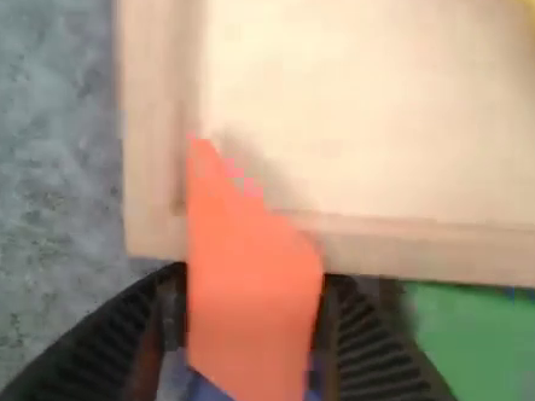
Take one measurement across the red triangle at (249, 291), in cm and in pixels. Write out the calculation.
Physical span ~ 2.8 cm
Opposite edges: (189, 291), (320, 291)
Apparent span = 320 - 189 = 131 px
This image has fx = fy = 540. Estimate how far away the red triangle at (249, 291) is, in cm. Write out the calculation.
Depth = focal length * physical span / apparent span = 540 * 2.8 / 131 = 11.5 cm
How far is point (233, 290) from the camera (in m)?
0.113
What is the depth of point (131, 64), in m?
0.104
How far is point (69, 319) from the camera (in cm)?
13.3
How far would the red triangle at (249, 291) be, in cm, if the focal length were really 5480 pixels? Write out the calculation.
Depth = focal length * physical span / apparent span = 5480 * 2.8 / 131 = 117.1 cm
